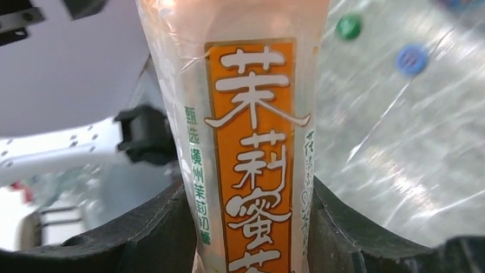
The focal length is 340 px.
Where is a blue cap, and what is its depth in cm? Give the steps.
Location: (411, 61)
Opposite edges: (396, 60), (428, 60)
Size in pixels = 428 - 396 = 32 px
Physical size ~ 3.3 cm
Distance = focal length * physical size / size in pixels = 340 * 3.3 / 32 = 35.1 cm
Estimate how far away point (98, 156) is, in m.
0.502
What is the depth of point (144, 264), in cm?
7.8
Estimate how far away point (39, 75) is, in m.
0.684
